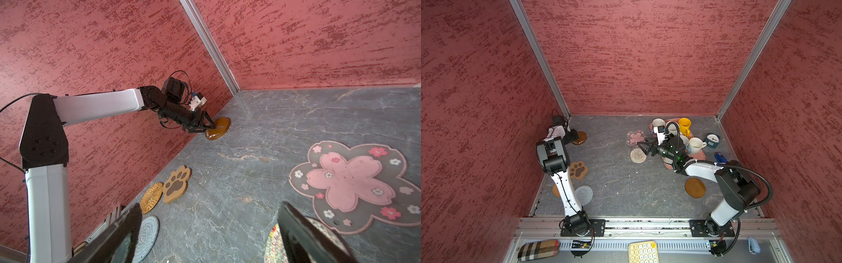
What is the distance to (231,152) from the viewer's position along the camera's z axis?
0.44 meters

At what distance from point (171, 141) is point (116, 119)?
23.3cm

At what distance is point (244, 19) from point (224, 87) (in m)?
0.32

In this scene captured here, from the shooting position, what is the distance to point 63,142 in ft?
0.98

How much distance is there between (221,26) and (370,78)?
472 millimetres

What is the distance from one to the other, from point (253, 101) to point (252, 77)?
0.408 feet

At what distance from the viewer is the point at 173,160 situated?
0.62m

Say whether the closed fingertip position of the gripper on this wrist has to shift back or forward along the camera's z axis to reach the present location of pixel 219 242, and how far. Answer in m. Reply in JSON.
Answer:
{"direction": "forward", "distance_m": 0.189}

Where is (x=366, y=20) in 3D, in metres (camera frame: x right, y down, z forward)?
(0.303, -0.192, 0.283)

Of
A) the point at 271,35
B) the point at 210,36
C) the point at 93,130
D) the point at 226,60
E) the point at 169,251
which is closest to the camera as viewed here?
the point at 169,251

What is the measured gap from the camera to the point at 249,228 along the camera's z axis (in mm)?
271

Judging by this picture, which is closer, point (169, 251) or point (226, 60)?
point (169, 251)

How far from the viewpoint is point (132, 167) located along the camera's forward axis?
62.2cm

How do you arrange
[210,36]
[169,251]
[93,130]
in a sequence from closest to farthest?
[169,251] → [93,130] → [210,36]

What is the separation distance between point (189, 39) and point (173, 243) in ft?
2.22

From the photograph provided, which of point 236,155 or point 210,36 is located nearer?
point 236,155

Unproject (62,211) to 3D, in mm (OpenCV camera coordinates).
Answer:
(-286, 155, 291)

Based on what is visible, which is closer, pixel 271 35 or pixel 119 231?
pixel 119 231

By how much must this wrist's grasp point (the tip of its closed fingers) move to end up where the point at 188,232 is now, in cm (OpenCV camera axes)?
(-4.4, 17.5, 24.5)

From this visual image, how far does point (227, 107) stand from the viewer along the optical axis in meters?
0.67

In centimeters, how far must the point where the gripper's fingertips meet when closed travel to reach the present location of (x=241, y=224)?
23.5

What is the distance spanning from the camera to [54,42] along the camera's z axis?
45.7cm

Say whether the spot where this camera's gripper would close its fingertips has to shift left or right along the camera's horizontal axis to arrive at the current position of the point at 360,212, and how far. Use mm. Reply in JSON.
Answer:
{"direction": "right", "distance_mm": 209}

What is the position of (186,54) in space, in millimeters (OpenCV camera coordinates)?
(-93, -296, 644)

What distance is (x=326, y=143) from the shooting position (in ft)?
0.96

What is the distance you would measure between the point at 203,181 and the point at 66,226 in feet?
0.99

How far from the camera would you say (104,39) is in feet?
1.67
